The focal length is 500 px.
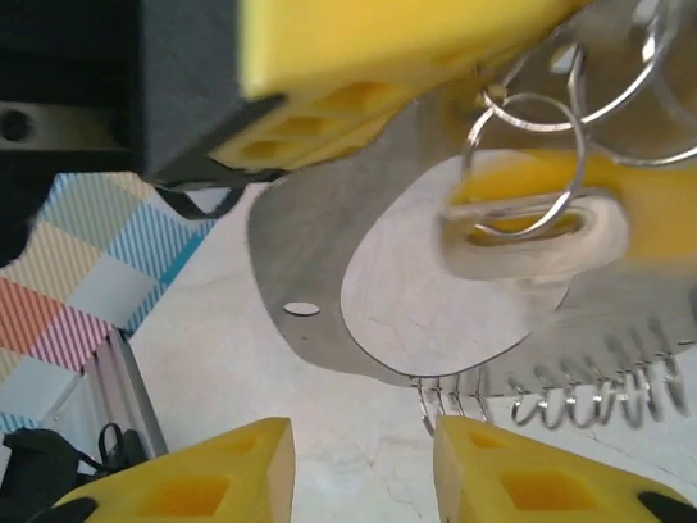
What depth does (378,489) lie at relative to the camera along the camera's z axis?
1.094ft

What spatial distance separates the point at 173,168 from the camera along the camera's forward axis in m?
0.080

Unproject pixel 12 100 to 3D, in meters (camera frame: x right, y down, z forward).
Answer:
(-0.062, -0.030, 0.092)

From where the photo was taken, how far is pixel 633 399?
0.867ft

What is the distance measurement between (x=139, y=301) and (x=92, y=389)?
0.132m

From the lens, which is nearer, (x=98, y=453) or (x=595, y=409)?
(x=595, y=409)

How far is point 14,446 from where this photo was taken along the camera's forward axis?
39.0cm

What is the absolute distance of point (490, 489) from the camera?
0.065 meters

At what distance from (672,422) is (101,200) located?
64.6 cm

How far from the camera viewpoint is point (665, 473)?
0.241 metres

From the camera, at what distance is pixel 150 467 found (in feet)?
0.239

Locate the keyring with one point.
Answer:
(581, 145)

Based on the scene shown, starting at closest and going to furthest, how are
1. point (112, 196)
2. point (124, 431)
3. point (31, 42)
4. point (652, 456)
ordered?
point (31, 42) < point (652, 456) < point (124, 431) < point (112, 196)

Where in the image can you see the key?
(533, 232)

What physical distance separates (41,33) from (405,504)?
313 millimetres

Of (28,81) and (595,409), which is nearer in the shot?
(28,81)

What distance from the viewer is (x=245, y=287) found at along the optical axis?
554mm

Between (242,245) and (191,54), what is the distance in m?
0.548

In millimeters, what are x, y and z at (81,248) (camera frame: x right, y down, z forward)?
(-350, -18, 659)
